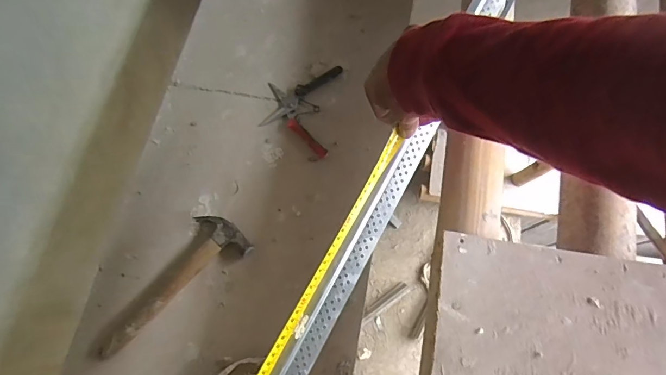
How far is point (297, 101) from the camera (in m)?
0.678
